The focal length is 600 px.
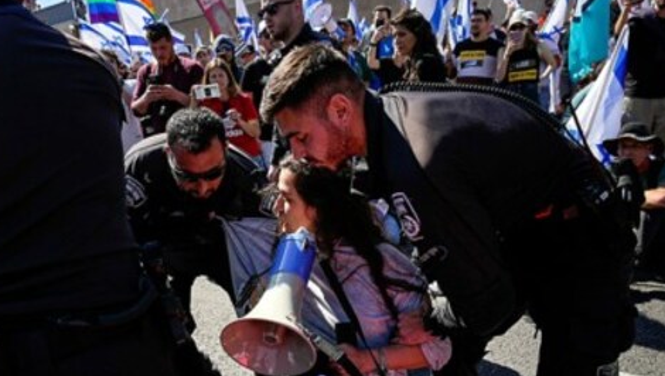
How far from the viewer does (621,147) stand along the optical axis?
452 centimetres

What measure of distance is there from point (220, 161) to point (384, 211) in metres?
0.82

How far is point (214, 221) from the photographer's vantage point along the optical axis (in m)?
2.89

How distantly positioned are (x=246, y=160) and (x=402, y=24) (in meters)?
2.55

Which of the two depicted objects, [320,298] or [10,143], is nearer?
[10,143]

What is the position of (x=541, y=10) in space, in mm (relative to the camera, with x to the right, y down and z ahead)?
(7334, -6242, 22184)

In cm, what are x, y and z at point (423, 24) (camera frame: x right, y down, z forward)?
(75, -136, 520)

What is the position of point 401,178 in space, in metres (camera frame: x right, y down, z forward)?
(0.17, -0.02, 1.52)

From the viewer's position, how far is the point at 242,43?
1560 cm

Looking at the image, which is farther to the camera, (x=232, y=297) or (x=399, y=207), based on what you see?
(x=232, y=297)

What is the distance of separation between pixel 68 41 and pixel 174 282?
2.11 metres

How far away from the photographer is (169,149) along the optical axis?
2.74 meters

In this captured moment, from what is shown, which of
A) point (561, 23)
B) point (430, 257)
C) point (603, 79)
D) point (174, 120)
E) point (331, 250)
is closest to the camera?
point (430, 257)

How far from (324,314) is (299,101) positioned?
778 millimetres

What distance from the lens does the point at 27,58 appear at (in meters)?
1.28

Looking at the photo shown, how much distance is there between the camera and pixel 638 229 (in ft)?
14.9

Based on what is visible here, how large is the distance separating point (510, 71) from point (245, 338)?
5.93 meters

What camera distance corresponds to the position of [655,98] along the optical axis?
5.54 metres

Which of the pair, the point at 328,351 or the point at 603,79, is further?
the point at 603,79

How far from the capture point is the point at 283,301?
1597 mm

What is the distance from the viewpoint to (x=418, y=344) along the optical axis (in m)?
2.05

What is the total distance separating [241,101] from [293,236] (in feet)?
13.1

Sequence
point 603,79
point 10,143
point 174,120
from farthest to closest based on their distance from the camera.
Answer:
point 603,79 > point 174,120 > point 10,143
